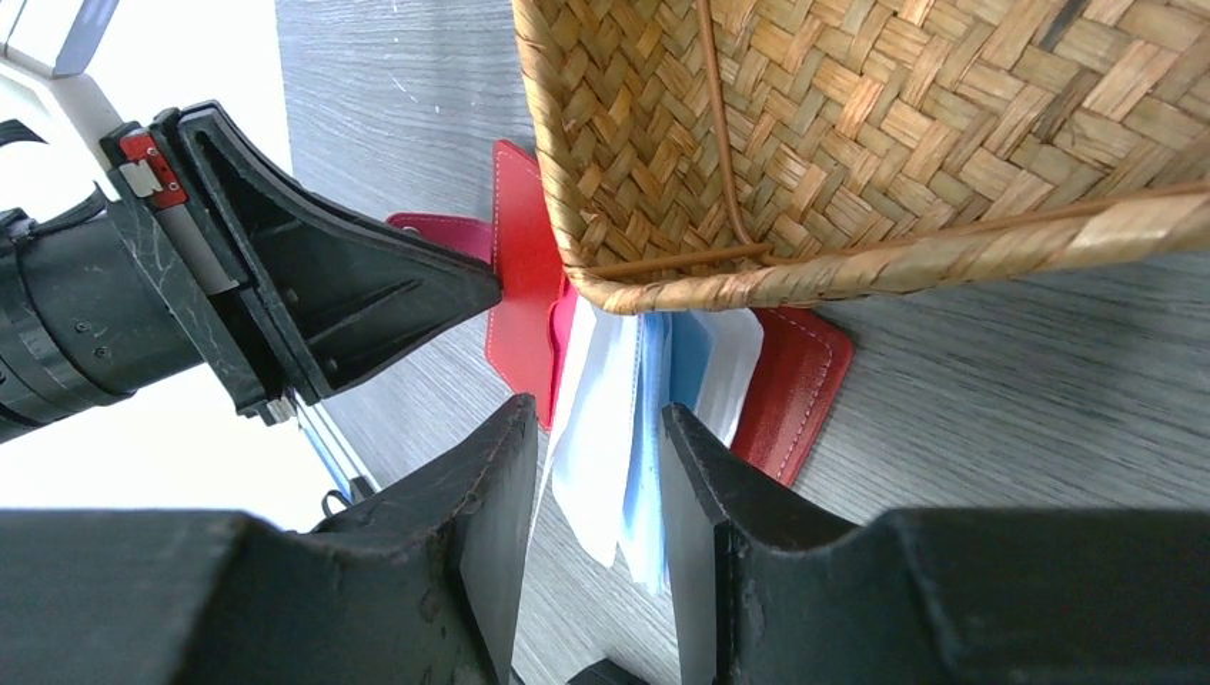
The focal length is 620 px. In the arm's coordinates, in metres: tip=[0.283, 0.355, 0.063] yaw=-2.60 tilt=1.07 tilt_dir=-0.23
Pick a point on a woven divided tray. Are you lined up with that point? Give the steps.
Woven divided tray: pixel (959, 139)
Where the gripper would land if lowered straight down: (729, 381)
Offset right in the picture ~ 0.057 m
Offset up in the picture ~ 0.062 m
Picture right, in the arm's axes = (cos(yaw), sin(yaw)) = (cos(-2.60), sin(-2.60)) = (-0.857, -0.516)
Picture up, in the arm's axes = (-sin(yaw), cos(yaw)) = (0.516, -0.857)
Move = offset right * picture right + offset up * picture up = 0.057 * (-0.857, -0.516) + 0.062 * (0.516, -0.857) = (-0.017, -0.083) m
New position = tip + move = (0.283, 0.355) + (-0.017, -0.083) = (0.266, 0.272) m
Distance to move = sqrt((-0.017)**2 + (-0.083)**2) = 0.085 m
Lined up (within 0.02 m)? 0.085 >= 0.02, so no
